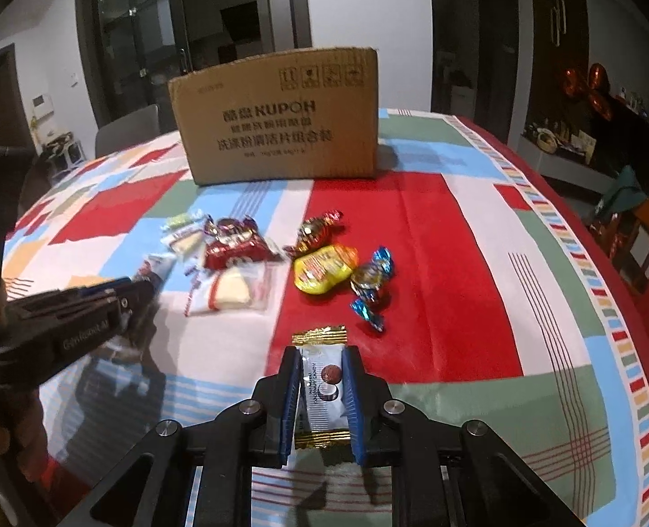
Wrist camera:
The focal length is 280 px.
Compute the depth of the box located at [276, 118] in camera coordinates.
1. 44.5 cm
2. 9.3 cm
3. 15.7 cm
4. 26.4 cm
4.
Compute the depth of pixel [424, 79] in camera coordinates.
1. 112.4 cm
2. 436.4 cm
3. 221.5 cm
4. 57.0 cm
1.
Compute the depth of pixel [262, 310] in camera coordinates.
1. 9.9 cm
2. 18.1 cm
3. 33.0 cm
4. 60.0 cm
2.
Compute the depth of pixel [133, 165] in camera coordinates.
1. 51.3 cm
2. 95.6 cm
1.
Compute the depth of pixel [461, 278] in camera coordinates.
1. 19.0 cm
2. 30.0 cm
1.
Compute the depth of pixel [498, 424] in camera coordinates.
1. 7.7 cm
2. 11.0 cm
2.
